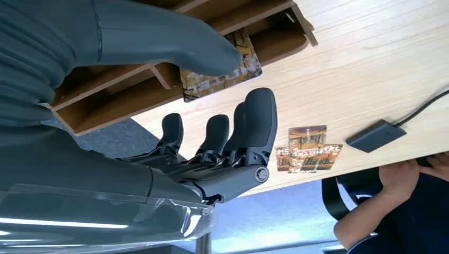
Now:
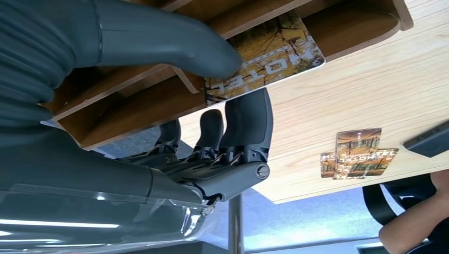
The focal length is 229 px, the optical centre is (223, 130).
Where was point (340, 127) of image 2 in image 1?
[291, 123]
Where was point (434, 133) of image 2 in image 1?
[369, 132]
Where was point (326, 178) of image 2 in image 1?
[282, 171]
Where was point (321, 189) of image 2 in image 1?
[279, 183]
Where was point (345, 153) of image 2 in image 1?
[297, 148]
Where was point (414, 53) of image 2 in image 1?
[345, 61]
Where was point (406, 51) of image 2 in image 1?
[339, 59]
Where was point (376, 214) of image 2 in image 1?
[332, 209]
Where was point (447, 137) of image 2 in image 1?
[378, 135]
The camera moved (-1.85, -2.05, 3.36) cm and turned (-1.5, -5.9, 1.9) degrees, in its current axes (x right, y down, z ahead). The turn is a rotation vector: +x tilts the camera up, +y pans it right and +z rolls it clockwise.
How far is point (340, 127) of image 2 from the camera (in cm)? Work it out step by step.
Match in image 1: (291, 123)
Lens distortion: small
With the camera's turn undone = (291, 123) rotated by (1.5, 5.9, -1.9) degrees = (317, 114)
Shift in x = 317 - 340 = -23 px
Pixels from centre = 317 - 223 = 94 px
Depth = (focal length * move right - pixels from centre * move ahead) / shift = (229 * (-1.85) - 94 * 3.36) / (-23) = (-423.65 - 315.84) / (-23) = -739.49 / (-23) = 32.2 cm
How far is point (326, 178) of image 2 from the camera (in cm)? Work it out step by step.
Match in image 1: (282, 171)
Lens distortion: small
With the camera's turn undone = (282, 171) rotated by (1.5, 5.9, -1.9) degrees = (309, 164)
Shift in x = 309 - 326 = -17 px
Pixels from centre = 309 - 223 = 86 px
Depth = (focal length * move right - pixels from centre * move ahead) / shift = (229 * (-1.85) - 86 * 3.36) / (-17) = (-423.65 - 288.96) / (-17) = -712.61 / (-17) = 41.9 cm
